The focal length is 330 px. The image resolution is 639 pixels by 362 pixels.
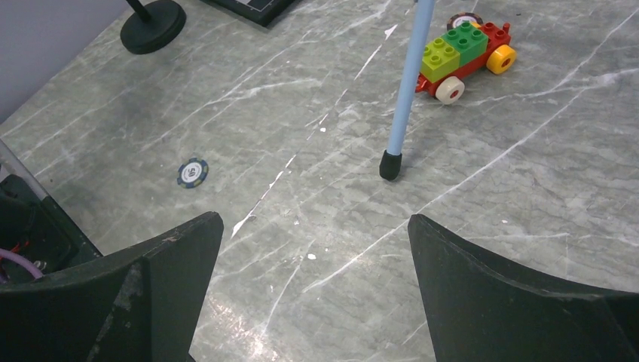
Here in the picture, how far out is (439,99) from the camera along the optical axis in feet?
1.141

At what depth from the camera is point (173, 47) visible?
0.514m

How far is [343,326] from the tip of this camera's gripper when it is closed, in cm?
16.2

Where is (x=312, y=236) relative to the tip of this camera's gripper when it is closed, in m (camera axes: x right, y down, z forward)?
(-0.007, 0.036, 0.166)

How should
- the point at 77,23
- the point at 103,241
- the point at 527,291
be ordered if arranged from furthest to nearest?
the point at 77,23 → the point at 103,241 → the point at 527,291

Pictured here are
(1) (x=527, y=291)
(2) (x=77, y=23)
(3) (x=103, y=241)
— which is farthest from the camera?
(2) (x=77, y=23)

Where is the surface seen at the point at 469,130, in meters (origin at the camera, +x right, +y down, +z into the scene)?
(0.143, -0.048, 0.324)

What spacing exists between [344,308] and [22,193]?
1.499 ft

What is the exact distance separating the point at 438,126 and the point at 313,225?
0.163 metres

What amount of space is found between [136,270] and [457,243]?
0.309 ft

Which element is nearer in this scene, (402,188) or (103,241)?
(402,188)

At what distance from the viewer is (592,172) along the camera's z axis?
0.911 ft

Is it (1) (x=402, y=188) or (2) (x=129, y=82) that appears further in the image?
(2) (x=129, y=82)

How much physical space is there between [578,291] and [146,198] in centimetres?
41.8

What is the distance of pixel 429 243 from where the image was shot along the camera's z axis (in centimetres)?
11.9

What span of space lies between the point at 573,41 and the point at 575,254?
230mm

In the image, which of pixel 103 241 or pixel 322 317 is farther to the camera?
pixel 103 241

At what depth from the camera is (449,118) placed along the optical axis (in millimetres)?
336

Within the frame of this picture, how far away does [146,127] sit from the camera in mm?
445

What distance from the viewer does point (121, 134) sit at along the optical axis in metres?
0.452

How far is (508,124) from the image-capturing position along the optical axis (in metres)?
0.316

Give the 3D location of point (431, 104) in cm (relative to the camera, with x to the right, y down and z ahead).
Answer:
(11.3, -8.0, 34.9)

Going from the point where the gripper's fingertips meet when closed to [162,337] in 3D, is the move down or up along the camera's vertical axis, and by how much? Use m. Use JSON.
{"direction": "down", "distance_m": 0.029}

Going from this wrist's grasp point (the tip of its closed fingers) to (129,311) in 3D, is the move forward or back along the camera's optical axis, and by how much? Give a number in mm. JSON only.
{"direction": "back", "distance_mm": 67}

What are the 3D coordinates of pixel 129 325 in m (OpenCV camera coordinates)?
(-0.049, 0.037, 0.081)

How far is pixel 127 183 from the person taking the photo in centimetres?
40.7
